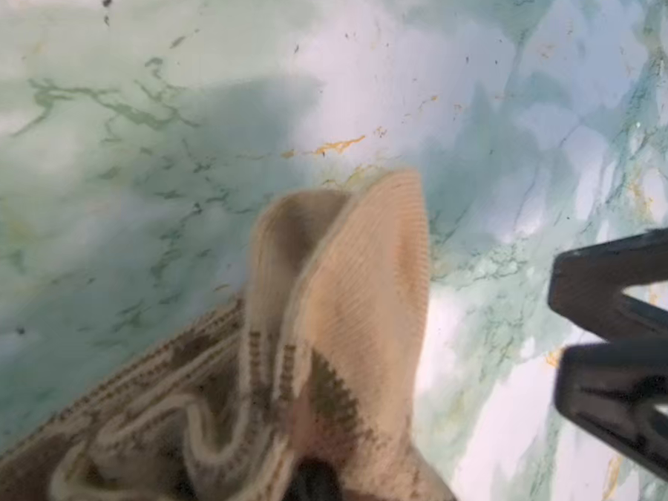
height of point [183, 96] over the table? It's 0.0 cm up.
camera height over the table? The camera is at 10.1 cm.
